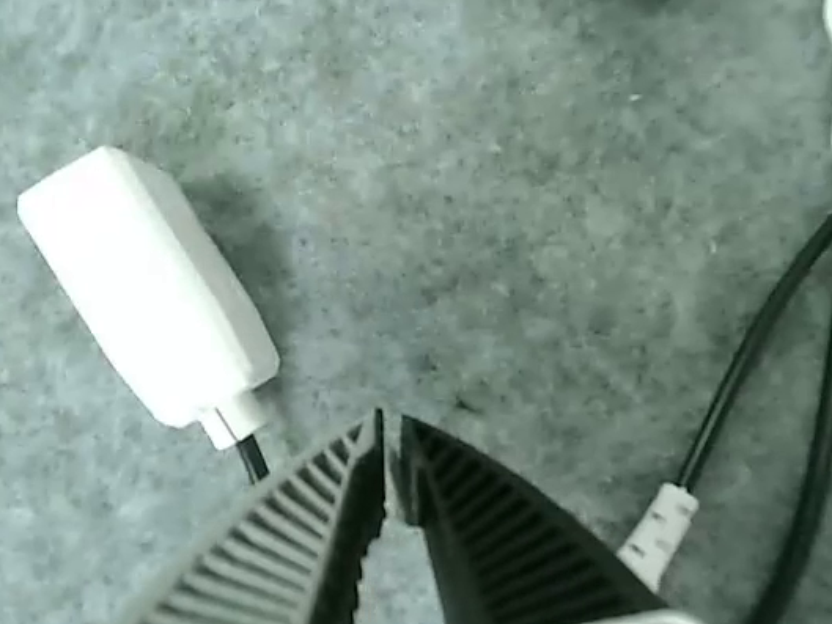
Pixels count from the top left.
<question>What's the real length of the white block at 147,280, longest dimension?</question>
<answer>5.7cm</answer>
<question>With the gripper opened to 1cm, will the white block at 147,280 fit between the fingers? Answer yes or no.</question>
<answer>No</answer>
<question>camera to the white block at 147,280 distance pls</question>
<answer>12.4cm</answer>
